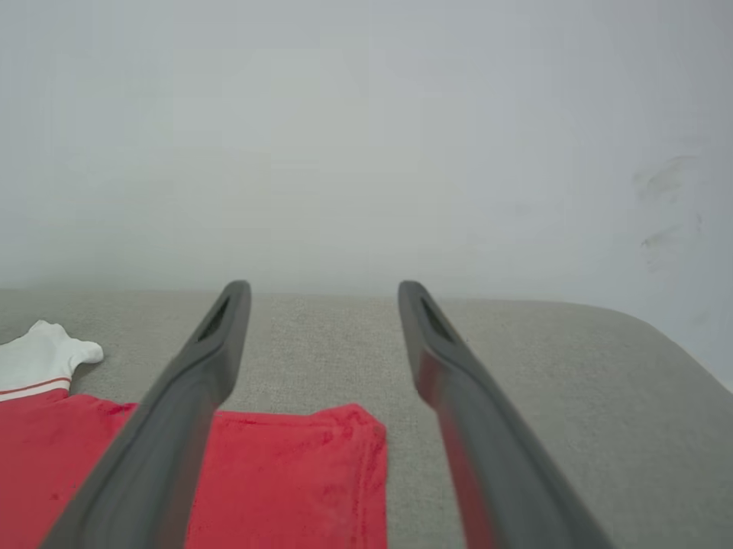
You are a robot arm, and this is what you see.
distant one of the pale wall at pixel [321, 137], the surface at [298, 486]: The pale wall at pixel [321, 137].
distance from camera to the surface at [481, 247]: 61 centimeters.
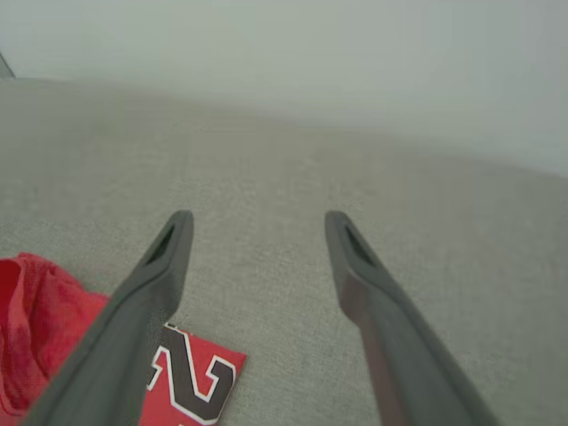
distant one of the garment at pixel [10, 340], the surface at [198, 14]: The surface at [198, 14].
distance from camera to the surface at [287, 375]: 25 centimeters.
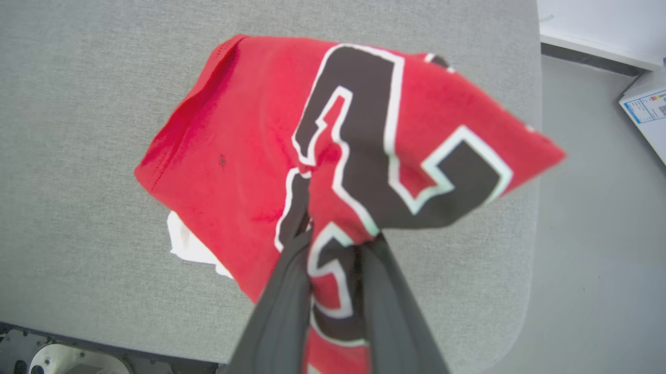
distant one of the surface at [48, 87], the surface at [580, 226]: The surface at [580, 226].
distance from camera to the surface at [113, 221]: 21 centimeters.
